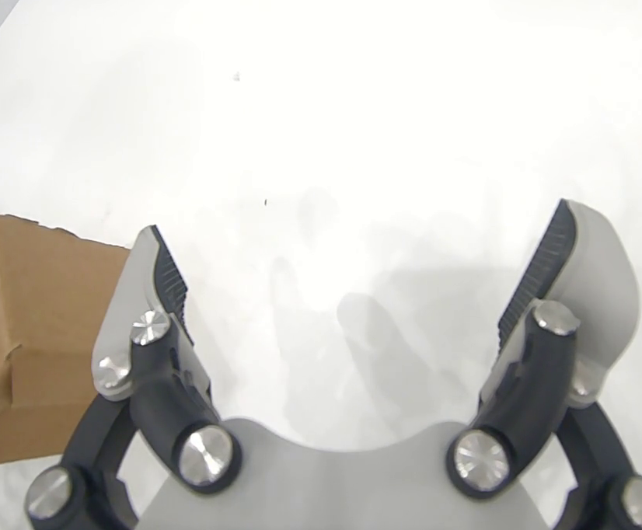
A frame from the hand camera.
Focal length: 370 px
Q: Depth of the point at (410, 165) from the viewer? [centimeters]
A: about 18.1 cm
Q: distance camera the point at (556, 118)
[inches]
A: about 6.2 in
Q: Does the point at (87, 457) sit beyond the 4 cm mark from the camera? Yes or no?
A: yes
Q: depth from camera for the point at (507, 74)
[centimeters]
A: about 17.0 cm
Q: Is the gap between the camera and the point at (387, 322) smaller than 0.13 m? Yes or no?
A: no
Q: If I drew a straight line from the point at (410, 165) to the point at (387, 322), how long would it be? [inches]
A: about 3.1 in
